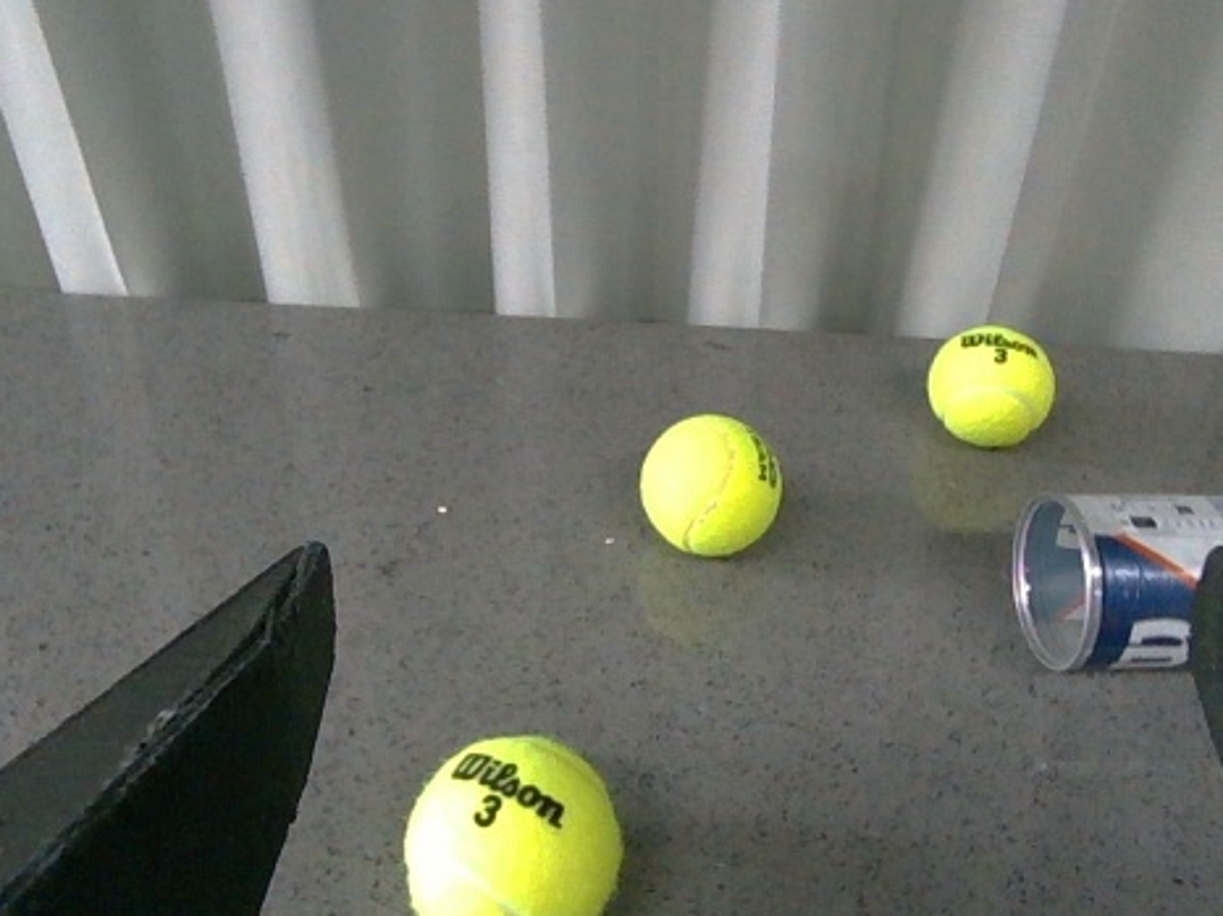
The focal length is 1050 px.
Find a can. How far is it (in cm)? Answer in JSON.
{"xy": [1106, 562], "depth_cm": 42.1}
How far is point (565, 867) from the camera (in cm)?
31.0
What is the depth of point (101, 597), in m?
0.460
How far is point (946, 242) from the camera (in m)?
0.674
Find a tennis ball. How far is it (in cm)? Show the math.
Pixel: (515, 846)
Endpoints: (405, 851), (620, 851)
Span in the image = 620 - 405 = 215 px
True span ≈ 6.6 cm
Depth = focal length * true span / span in the image = 1050 * 6.6 / 215 = 32.2 cm
